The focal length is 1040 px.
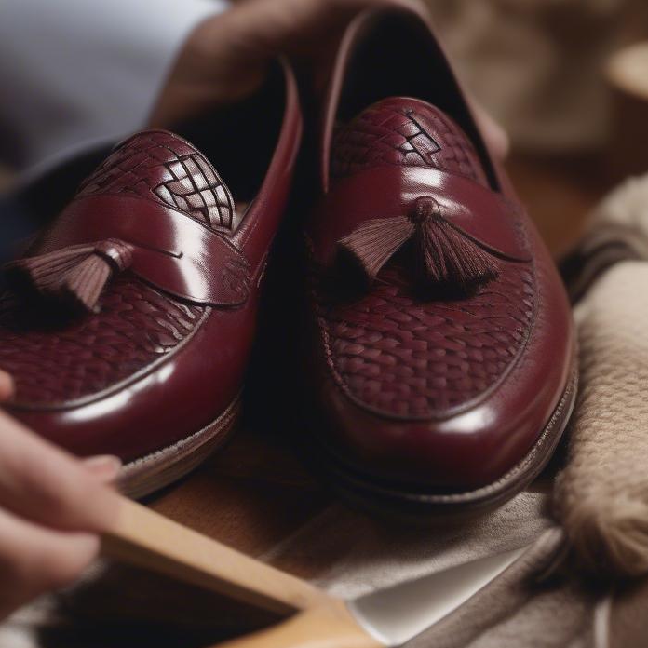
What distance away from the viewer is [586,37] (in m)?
1.47

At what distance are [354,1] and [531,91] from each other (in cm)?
74

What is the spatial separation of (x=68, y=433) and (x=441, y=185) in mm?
231

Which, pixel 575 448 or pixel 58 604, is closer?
pixel 58 604

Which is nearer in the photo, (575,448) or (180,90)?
(575,448)

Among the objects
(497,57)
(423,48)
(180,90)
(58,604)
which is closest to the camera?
(58,604)

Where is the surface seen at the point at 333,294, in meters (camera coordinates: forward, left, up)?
(0.51, 0.00, 0.01)

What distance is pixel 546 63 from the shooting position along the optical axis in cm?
145

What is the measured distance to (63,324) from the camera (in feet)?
1.50

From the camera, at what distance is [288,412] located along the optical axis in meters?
0.51

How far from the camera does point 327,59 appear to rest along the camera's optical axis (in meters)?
0.81

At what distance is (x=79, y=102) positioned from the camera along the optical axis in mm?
893

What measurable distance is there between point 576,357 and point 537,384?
9 cm

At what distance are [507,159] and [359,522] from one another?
0.91 meters

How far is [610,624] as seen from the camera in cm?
41

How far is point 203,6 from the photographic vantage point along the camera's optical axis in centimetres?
89

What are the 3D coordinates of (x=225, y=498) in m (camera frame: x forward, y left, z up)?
(0.51, 0.05, -0.08)

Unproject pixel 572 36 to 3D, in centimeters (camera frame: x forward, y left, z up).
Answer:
(147, -35, 40)

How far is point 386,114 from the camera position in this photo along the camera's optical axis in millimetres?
558

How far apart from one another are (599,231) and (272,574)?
0.42 meters

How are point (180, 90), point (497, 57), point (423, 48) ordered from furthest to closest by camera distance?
point (497, 57) → point (180, 90) → point (423, 48)

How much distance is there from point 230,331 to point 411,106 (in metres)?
0.17

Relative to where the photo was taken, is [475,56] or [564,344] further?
[475,56]
